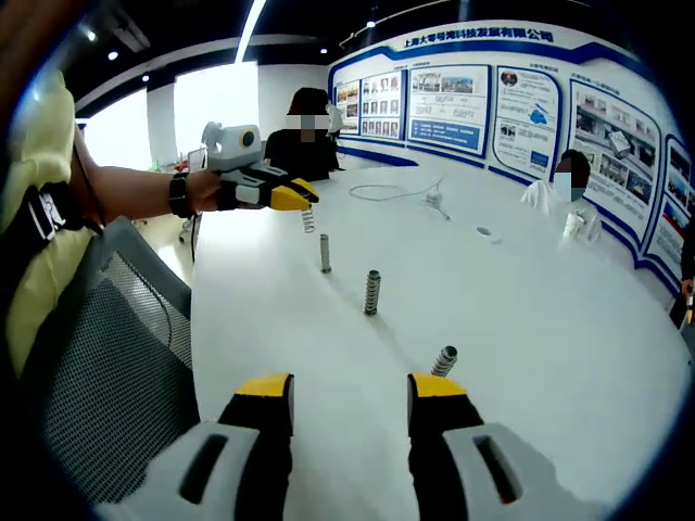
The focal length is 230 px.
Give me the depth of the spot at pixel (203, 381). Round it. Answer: 18 centimeters
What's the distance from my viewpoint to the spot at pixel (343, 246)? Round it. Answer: 40 centimeters
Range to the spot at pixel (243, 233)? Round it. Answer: 45 centimeters
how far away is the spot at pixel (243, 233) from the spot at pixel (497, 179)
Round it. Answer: 228 centimeters
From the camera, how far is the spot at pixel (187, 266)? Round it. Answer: 168 centimeters
